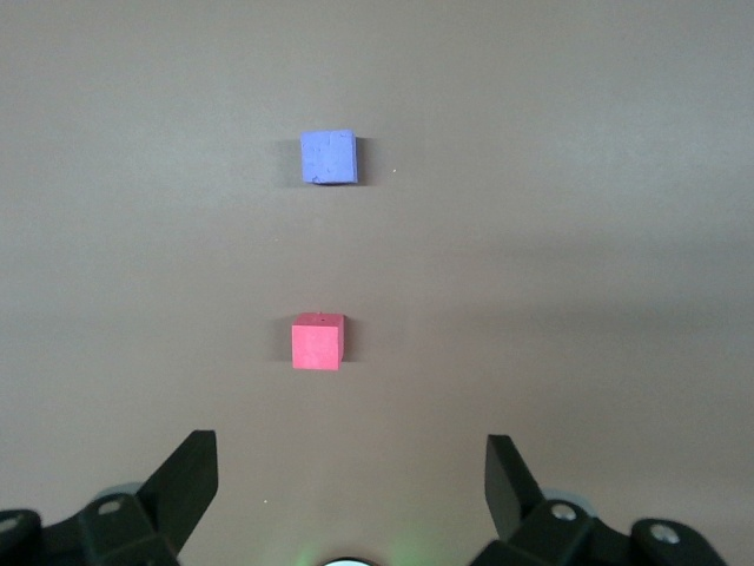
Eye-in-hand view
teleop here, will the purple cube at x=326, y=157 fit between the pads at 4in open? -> Yes.
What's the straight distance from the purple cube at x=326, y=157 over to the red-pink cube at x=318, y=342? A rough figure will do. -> 9in.
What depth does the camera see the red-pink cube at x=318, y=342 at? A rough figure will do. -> 23in.
